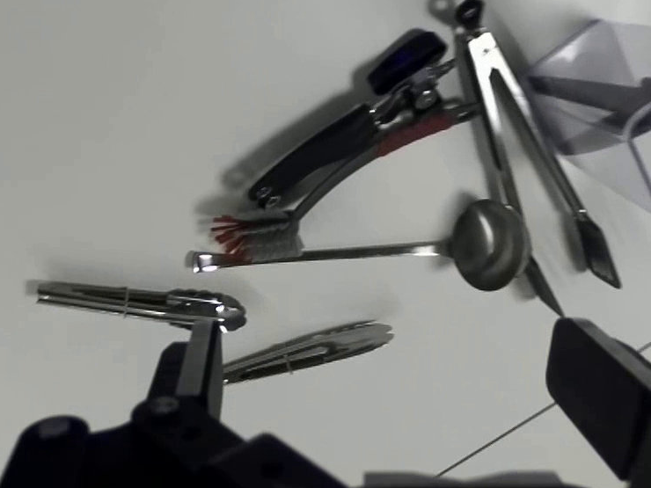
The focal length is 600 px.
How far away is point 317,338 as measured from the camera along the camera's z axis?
2.144 ft

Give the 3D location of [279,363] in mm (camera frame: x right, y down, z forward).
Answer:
(-50, 129, 640)

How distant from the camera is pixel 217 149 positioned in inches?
21.30

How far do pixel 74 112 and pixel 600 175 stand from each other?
1.481ft

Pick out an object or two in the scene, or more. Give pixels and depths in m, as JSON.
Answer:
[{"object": "steel ladle", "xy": [488, 244], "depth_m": 0.602}]

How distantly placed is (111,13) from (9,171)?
164 millimetres

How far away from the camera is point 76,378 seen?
2.013 ft

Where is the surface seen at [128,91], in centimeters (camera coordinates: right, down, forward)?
(-16.8, -12.9, 50.2)

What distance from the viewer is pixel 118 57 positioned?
48.9 cm

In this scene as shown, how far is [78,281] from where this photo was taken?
56.7cm

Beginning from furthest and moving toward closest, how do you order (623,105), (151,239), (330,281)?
(330,281), (151,239), (623,105)

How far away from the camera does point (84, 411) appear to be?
63.3 cm

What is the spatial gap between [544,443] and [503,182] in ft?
1.301

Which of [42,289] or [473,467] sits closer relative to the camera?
[42,289]

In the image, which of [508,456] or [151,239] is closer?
[151,239]

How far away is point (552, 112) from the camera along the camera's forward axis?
562 millimetres

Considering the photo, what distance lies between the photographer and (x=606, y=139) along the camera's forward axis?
483mm

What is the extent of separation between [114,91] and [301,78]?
16.0 centimetres
